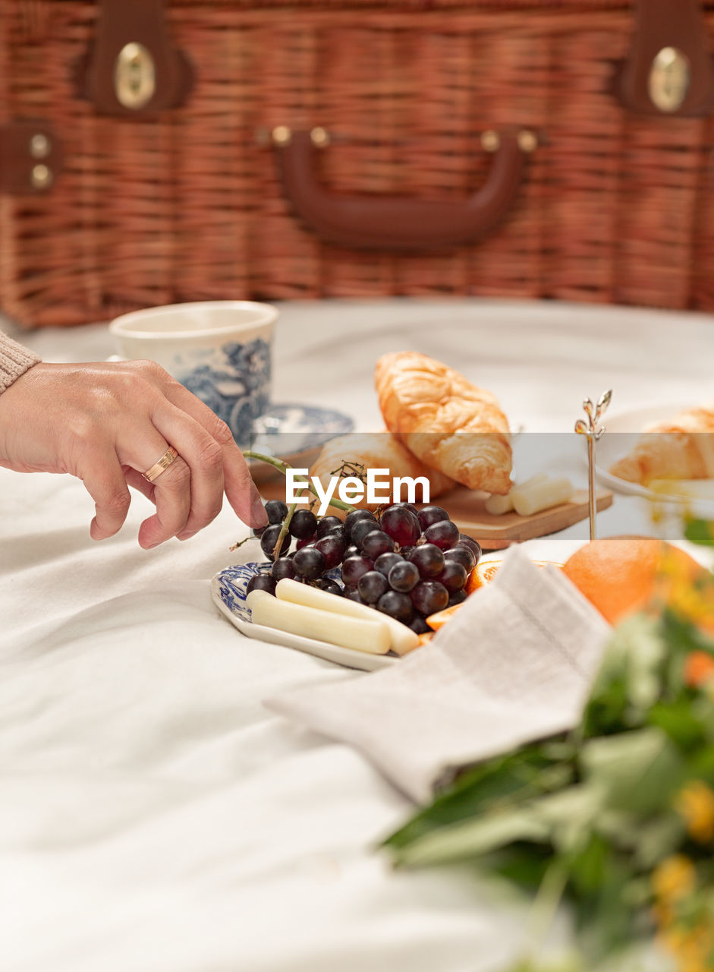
Tell me the distance from the viewpoint to the white cheese stick at pixel 346,610. In cm, please. Digits only.

95.0

Need depth of the metal decorative skewer at pixel 592,437 from the camera. In cm, please. Digits only.

108.0

How far from the camera would you say the bunch of dark grapes at pixel 374,558 is in cm? Digits only.

98.7

Length of the white cheese stick at pixel 346,610 (longest side) in cm? Digits only.

9.2

